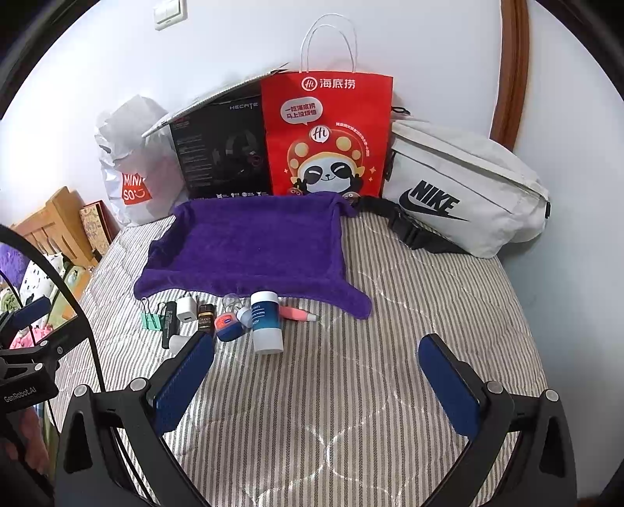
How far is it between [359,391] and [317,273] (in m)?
0.187

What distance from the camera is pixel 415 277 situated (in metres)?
0.364

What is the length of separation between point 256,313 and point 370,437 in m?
0.200

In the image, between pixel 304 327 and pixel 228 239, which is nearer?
pixel 304 327

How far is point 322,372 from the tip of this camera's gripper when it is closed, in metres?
0.169

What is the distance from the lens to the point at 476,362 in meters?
0.259

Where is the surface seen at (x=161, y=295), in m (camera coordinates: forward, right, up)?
(0.348, -0.269, -0.053)

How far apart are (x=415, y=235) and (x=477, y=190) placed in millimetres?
141

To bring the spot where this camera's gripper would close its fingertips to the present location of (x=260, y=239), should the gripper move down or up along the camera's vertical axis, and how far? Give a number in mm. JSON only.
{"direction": "up", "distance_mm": 83}

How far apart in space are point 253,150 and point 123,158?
0.278 m

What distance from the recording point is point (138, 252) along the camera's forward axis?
1.396 ft

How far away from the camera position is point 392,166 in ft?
1.416

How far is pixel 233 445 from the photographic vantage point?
0.204 m

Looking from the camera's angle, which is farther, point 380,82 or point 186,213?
point 186,213

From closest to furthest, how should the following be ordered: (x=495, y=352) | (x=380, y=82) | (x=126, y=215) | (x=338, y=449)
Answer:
(x=338, y=449), (x=495, y=352), (x=380, y=82), (x=126, y=215)

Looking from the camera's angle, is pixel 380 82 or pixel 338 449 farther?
pixel 380 82

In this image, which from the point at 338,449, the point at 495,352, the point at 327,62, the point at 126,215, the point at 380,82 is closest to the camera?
the point at 338,449

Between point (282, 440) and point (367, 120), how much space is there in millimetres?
497

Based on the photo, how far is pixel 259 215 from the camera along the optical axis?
0.465 m

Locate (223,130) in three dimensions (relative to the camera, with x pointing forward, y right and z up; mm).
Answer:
(393, -184, 267)

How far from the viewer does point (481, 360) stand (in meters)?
0.261

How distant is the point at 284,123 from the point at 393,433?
49.9 centimetres

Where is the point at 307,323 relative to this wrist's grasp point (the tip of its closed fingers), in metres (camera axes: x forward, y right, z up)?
(0.187, -0.014, -0.042)

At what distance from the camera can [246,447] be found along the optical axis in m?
0.203

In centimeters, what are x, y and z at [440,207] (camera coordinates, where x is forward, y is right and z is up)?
(38.5, 22.3, 10.5)

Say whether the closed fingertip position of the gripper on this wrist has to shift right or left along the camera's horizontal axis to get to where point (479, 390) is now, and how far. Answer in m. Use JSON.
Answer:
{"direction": "right", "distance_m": 0.054}

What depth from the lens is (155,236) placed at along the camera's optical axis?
1.500 feet
